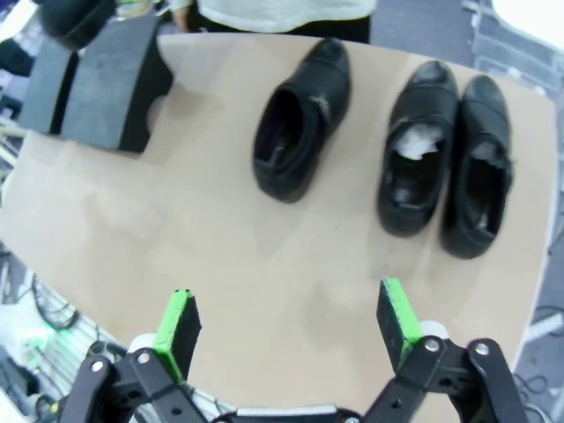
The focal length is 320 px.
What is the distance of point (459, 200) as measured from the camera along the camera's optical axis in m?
0.302

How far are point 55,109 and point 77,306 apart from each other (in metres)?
0.429

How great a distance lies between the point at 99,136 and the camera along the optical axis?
0.493 m

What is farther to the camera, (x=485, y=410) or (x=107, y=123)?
(x=107, y=123)

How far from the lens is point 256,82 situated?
497 millimetres

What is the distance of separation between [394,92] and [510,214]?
0.805 ft

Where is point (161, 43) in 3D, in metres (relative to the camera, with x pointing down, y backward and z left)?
(-0.384, -0.583, 0.263)

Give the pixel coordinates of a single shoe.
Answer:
(300,119)

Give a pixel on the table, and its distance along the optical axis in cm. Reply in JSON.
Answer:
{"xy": [221, 256], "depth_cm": 45.3}

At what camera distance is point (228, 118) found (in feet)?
1.628

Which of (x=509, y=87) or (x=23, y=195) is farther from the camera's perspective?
(x=23, y=195)

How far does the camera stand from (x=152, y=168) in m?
0.519

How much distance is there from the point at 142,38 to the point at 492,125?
0.560 metres

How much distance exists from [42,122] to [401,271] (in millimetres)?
786

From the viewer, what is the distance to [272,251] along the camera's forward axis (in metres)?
0.435

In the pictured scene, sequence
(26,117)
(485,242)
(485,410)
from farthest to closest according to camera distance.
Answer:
(26,117) → (485,242) → (485,410)

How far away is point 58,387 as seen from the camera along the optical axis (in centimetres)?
65.4

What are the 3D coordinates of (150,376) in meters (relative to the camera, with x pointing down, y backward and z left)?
(0.045, -0.080, 0.039)

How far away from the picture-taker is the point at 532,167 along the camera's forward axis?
14.12 inches
